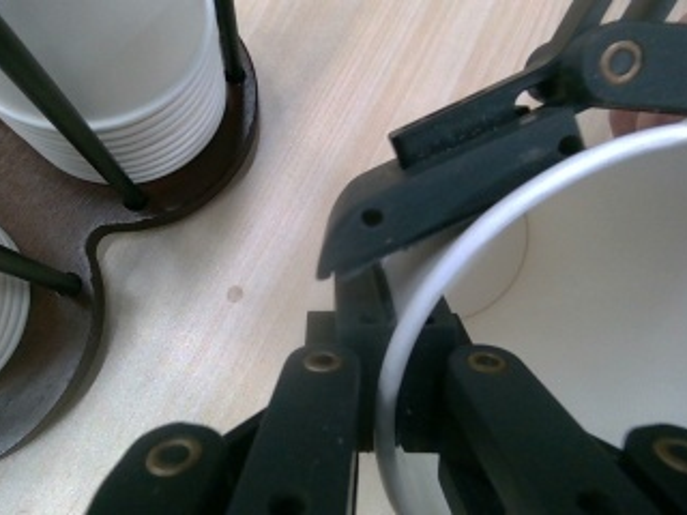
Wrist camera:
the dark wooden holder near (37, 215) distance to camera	0.163 m
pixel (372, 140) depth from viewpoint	0.199 m
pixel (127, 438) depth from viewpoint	0.163 m
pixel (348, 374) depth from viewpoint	0.065 m
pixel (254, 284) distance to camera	0.180 m
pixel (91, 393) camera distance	0.164 m
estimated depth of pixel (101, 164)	0.132 m
